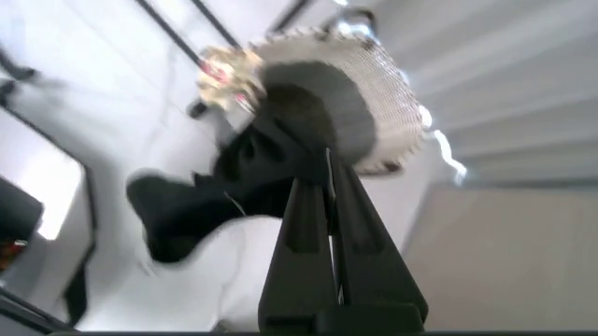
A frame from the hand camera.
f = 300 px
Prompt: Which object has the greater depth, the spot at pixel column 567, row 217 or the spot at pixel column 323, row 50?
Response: The spot at pixel column 567, row 217

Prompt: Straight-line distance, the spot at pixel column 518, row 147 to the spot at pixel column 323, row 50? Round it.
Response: 115 centimeters

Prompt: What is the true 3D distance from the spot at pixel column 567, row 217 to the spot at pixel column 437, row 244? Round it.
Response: 43 centimeters

